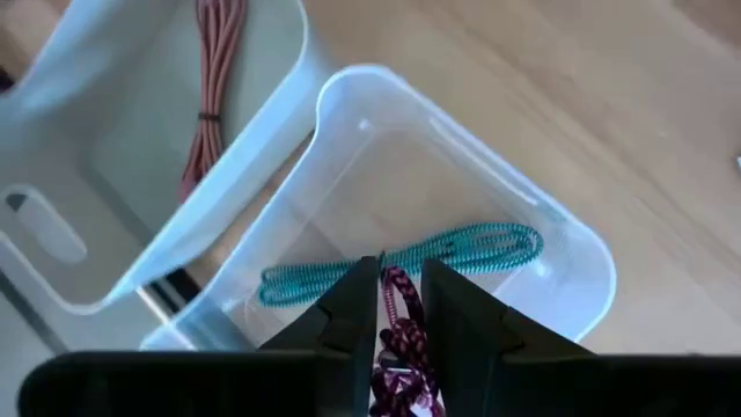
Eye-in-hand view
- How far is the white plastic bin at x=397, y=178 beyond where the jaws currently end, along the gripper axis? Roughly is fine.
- Still 12 cm.
